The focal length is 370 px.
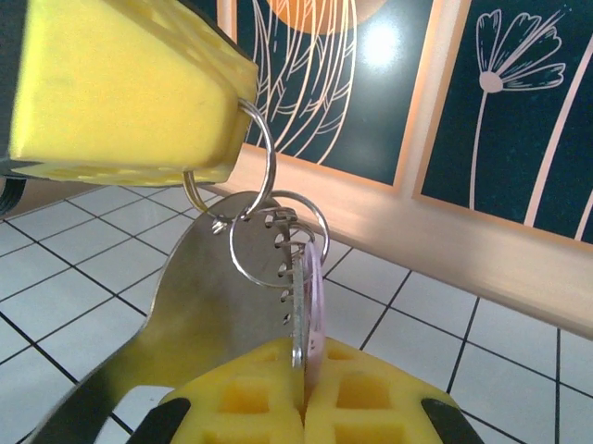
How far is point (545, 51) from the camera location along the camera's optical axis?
399mm

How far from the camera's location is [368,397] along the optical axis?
7.0 cm

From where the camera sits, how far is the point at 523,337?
0.457 meters

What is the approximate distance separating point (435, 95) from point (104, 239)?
0.536 m

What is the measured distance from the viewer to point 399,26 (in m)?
0.467

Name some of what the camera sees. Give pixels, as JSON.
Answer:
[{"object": "thin silver wire keyring", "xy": [261, 153]}]

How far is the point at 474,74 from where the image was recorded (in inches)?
17.47

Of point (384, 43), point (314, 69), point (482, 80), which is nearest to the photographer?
point (482, 80)

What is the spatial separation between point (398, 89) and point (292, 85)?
0.173 metres

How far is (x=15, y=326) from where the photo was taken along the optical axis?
0.420 m

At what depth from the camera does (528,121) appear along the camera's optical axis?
17.04 inches

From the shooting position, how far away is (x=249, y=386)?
70mm

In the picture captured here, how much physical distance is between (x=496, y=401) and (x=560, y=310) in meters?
0.205

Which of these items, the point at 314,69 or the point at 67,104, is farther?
the point at 314,69

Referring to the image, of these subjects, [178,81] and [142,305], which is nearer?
[178,81]

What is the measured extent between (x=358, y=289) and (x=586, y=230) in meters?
0.291

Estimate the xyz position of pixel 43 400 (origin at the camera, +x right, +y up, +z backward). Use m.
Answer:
(-0.242, -0.166, -0.346)

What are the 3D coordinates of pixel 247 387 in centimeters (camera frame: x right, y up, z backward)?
(-0.9, -3.1, -7.0)
